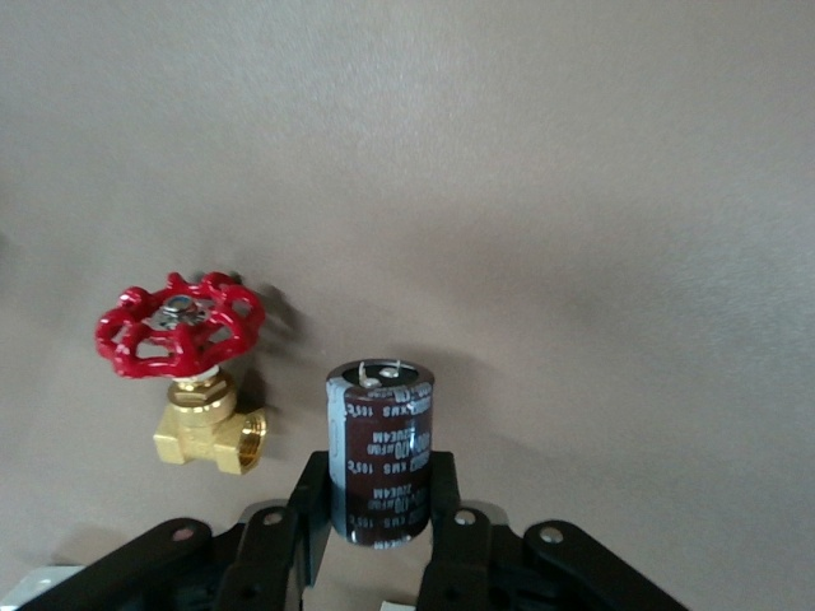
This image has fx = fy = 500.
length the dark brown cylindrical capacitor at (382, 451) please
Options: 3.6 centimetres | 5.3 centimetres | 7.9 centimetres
5.3 centimetres
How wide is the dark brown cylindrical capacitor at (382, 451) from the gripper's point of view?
2.9 centimetres
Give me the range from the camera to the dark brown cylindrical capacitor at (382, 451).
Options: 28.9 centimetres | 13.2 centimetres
13.2 centimetres
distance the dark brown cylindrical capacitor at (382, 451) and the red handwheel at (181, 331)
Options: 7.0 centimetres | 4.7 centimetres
7.0 centimetres
